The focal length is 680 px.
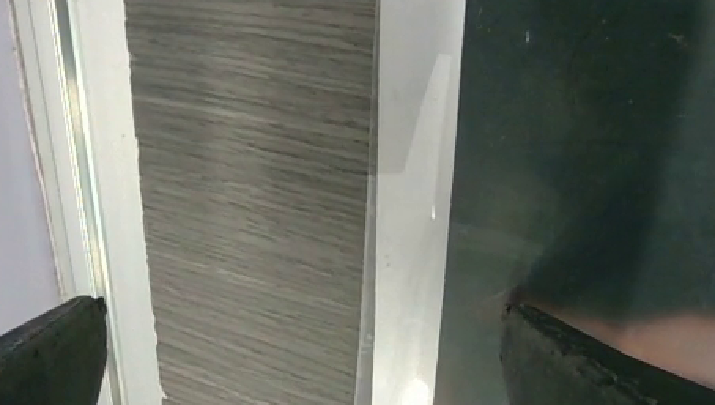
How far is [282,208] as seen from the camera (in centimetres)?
16.9

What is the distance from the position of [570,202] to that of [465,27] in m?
0.041

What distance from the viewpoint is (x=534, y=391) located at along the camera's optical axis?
0.131m

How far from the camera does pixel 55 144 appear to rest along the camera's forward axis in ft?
0.793

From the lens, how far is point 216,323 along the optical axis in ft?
0.638

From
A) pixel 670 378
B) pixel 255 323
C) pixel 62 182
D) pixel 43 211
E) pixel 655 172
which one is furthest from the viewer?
pixel 43 211

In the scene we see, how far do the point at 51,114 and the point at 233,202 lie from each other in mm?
105

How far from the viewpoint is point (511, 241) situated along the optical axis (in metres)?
0.148

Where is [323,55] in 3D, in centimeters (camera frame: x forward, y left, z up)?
(14.8, 0.7, 3.1)

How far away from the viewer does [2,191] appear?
25.1 centimetres

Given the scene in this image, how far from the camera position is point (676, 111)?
0.411ft

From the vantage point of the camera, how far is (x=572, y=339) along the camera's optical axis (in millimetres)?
119

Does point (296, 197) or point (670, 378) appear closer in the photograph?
point (670, 378)

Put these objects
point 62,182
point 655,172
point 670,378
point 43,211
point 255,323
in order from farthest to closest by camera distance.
point 43,211, point 62,182, point 255,323, point 655,172, point 670,378

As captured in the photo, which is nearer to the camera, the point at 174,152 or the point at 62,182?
the point at 174,152

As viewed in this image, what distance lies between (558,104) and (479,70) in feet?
0.054

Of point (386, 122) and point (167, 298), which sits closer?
point (386, 122)

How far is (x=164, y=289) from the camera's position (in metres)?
0.197

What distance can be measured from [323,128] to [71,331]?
2.71 inches

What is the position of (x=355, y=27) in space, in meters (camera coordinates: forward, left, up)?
(0.142, 0.001, 0.036)

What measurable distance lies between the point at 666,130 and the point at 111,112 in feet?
0.468

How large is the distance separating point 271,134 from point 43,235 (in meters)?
0.160

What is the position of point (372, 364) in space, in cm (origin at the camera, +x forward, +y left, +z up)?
(17.7, -0.4, -4.2)
